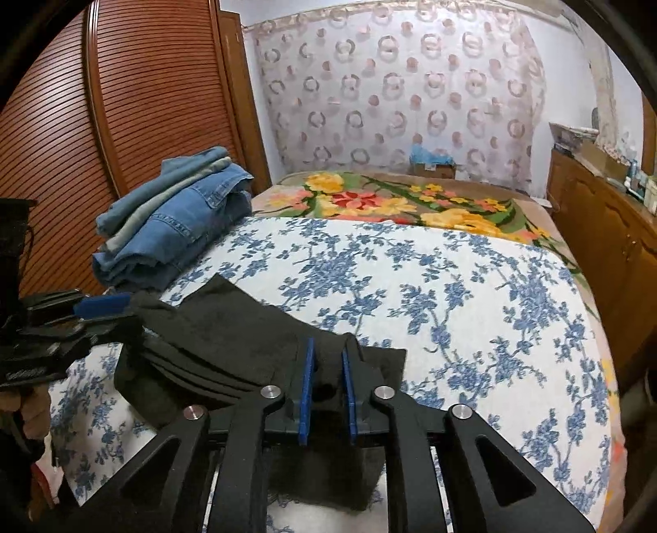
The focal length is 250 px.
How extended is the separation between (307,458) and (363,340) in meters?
0.110

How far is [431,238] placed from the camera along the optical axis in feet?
1.050

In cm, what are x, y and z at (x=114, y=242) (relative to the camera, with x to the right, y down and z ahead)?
(-26.7, -5.2, 24.8)

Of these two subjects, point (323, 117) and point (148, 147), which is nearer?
point (148, 147)

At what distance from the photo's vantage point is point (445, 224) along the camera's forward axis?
84.7 cm

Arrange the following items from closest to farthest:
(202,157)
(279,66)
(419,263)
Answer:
(419,263), (202,157), (279,66)

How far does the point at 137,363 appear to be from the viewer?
165mm

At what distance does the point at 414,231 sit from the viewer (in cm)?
33.6

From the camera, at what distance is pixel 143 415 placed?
155 mm

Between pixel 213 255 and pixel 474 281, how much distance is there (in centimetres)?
35.5

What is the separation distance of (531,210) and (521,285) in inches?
41.88

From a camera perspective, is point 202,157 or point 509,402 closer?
point 509,402

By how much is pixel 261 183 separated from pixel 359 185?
1.181m

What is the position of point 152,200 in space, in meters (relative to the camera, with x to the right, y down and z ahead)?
(-0.227, -0.109, 0.275)

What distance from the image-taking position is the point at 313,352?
0.105 meters

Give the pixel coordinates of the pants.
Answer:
(230, 340)

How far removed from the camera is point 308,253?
33.1 centimetres

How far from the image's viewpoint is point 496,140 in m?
1.323
